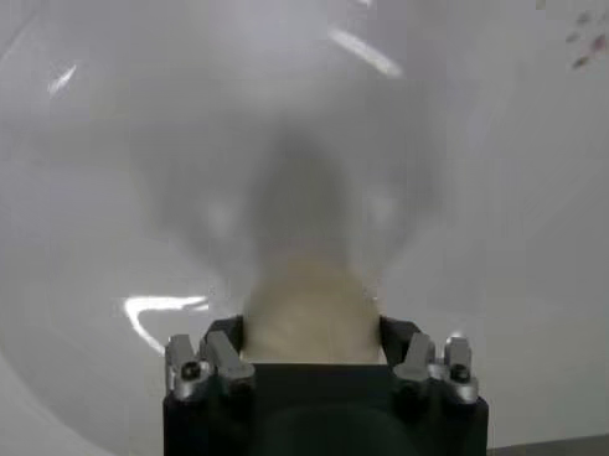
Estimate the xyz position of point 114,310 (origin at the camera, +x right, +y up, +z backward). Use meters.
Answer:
(-0.121, -0.053, -0.258)

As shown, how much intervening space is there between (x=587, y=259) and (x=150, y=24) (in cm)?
34.3

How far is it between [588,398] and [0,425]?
0.422 meters

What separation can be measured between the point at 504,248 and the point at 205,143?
0.725 ft

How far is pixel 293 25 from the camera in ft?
0.842

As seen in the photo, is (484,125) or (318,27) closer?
(318,27)

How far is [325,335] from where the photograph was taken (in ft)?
0.721

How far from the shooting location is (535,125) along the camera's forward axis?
299mm

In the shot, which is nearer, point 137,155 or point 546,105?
point 137,155

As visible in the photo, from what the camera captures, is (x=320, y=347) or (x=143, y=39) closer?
(x=320, y=347)

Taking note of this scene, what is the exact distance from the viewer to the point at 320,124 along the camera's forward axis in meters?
0.269

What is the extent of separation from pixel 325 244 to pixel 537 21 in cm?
21.9

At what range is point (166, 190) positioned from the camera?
259mm

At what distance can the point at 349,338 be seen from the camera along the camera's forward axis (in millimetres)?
222

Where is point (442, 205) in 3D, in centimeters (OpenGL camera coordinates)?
(9.4, 1.6, -28.4)

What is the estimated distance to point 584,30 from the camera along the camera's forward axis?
0.300 meters

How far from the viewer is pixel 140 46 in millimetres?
246
